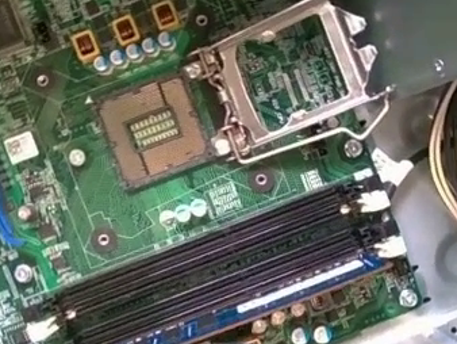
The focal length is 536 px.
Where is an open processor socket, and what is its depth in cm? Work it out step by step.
Position in the image: (158, 129)
Endpoints: (137, 86), (168, 173)
Apparent span = √((168 − 137)² + (173 − 86)²) = 92 px
Actual span ≈ 4.0 cm
Distance = focal length × actual span ÷ apparent span = 536 × 4.0 ÷ 92 = 23.3 cm
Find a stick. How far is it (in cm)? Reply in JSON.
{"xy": [225, 313], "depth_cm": 21.9}
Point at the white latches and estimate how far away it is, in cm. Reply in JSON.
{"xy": [376, 199], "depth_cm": 22.0}
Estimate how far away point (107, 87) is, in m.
0.23
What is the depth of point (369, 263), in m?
0.21
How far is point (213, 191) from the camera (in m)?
0.24
